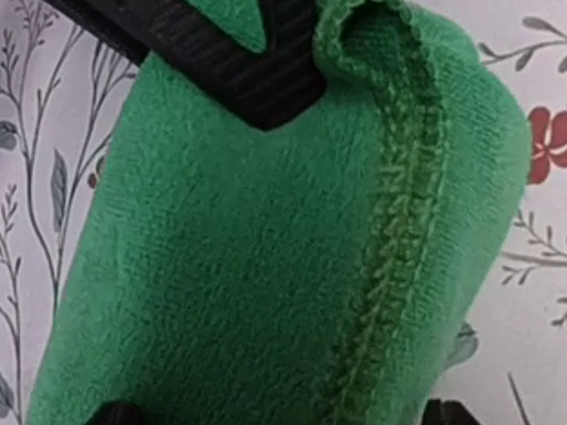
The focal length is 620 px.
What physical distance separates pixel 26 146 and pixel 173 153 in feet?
0.422

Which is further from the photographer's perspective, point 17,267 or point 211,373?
point 17,267

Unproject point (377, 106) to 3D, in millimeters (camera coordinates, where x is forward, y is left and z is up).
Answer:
(105, -16, 18)

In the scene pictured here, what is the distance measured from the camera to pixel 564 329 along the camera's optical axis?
12.9 cm

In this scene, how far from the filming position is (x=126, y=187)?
111 millimetres

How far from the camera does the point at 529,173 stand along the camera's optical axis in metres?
0.138

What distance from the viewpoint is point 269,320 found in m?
0.098

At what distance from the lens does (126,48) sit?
12.9 centimetres

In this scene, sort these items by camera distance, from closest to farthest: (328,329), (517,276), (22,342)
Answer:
1. (328,329)
2. (517,276)
3. (22,342)

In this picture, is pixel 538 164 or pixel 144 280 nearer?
pixel 144 280

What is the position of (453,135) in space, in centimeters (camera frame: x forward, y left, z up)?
(10.3, -2.9, 1.3)

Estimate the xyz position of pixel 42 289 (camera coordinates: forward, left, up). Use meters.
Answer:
(0.199, 0.081, -0.028)

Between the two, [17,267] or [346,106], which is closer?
[346,106]

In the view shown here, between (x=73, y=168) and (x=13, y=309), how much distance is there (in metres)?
0.056

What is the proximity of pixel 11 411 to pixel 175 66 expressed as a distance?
0.152 m

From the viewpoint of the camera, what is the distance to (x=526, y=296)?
0.441 feet

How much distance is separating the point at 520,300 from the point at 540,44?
63mm

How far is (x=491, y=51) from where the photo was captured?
146 millimetres

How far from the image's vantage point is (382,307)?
96 mm

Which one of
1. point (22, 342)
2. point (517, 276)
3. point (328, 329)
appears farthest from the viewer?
point (22, 342)

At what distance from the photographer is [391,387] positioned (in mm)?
97

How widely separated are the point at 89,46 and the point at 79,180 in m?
0.049

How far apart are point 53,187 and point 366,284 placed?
0.143m
